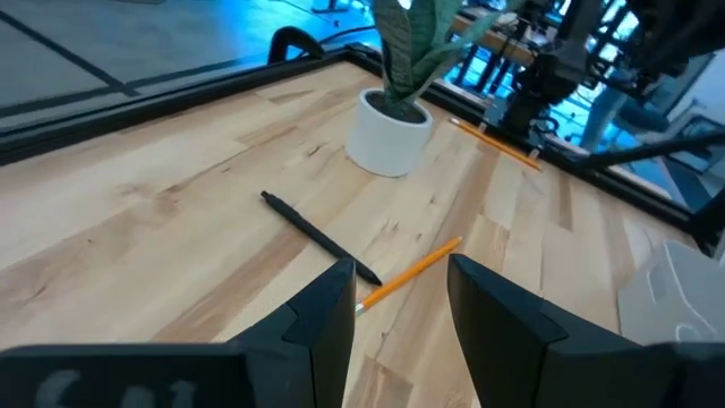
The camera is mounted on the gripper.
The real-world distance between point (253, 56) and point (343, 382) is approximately 320.2 cm.
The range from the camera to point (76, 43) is 218.2 cm.
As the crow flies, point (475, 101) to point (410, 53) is 45.8 cm.
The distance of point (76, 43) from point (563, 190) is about 276.8 cm.
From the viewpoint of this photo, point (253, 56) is 289.8 cm away.
